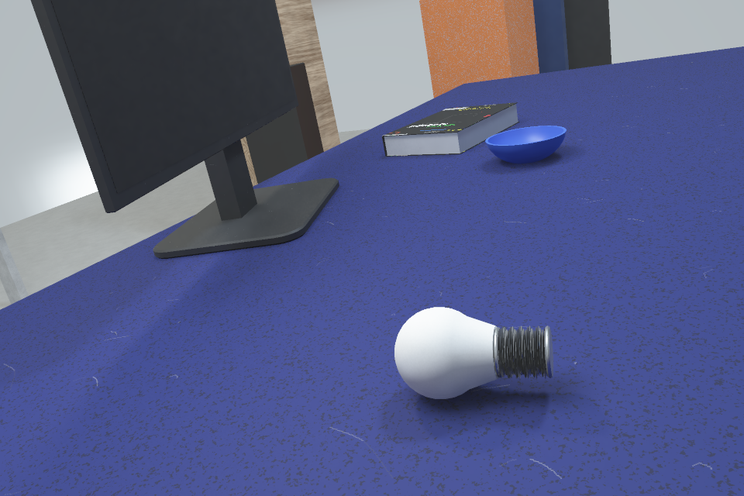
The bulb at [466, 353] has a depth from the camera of 11.4 inches.
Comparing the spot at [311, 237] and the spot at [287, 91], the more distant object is the spot at [287, 91].
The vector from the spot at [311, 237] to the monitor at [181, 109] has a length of 6.7 inches.
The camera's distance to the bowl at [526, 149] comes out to 27.1 inches.
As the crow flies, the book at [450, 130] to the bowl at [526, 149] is 6.6 inches.
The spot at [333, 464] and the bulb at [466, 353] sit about 3.2 inches from each other.
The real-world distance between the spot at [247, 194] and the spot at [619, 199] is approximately 16.0 inches.
